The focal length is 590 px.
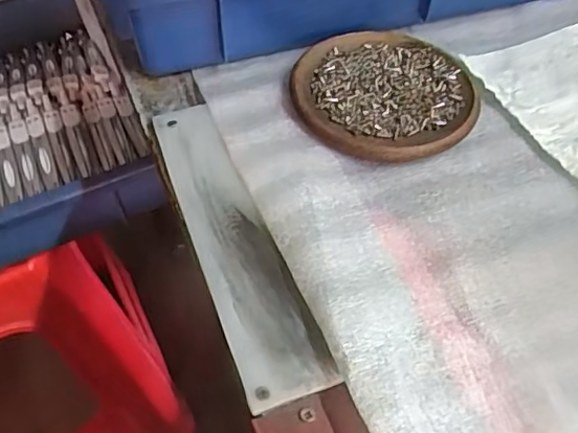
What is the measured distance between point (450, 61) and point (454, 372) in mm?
215

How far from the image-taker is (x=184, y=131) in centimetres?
36.2

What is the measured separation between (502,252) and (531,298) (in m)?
0.03

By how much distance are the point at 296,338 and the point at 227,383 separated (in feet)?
2.78

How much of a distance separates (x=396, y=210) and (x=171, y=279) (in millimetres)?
804

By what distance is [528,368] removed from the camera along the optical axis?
270mm

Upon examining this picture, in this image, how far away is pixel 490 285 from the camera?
0.978ft

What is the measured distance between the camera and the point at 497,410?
25.8 cm

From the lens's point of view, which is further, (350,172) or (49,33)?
(49,33)

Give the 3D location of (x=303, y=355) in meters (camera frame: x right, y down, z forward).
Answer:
(0.006, 0.064, 0.273)

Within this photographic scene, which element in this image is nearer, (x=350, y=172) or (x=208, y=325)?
(x=350, y=172)

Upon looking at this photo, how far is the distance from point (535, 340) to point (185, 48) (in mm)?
271

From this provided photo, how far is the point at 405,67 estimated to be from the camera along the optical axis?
15.38 inches

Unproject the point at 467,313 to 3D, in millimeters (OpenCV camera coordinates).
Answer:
(86, 47, 287)

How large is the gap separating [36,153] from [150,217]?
0.51 metres

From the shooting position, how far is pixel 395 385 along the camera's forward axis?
0.26m

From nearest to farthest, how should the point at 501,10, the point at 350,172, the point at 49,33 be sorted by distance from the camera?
the point at 350,172 < the point at 501,10 < the point at 49,33

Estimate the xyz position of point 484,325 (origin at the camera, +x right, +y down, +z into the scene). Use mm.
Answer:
(93, 52, 283)

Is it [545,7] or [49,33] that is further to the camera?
[49,33]

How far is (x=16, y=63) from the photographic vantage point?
614 mm

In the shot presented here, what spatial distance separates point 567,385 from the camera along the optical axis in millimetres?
266

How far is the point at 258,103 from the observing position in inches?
14.75

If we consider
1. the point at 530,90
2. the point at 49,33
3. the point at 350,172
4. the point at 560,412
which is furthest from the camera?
the point at 49,33
